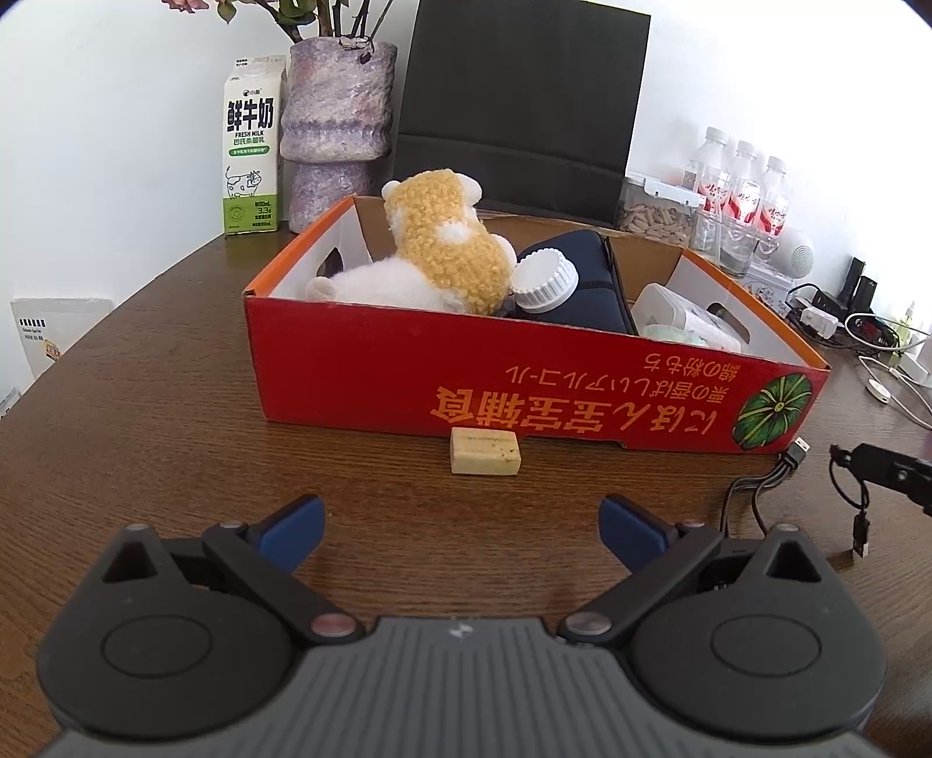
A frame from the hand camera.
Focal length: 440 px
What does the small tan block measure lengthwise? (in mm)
about 33 millimetres

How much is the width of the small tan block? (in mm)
about 23 millimetres

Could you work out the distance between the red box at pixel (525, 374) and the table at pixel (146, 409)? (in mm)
about 211 millimetres

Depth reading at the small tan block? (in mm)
about 198 millimetres

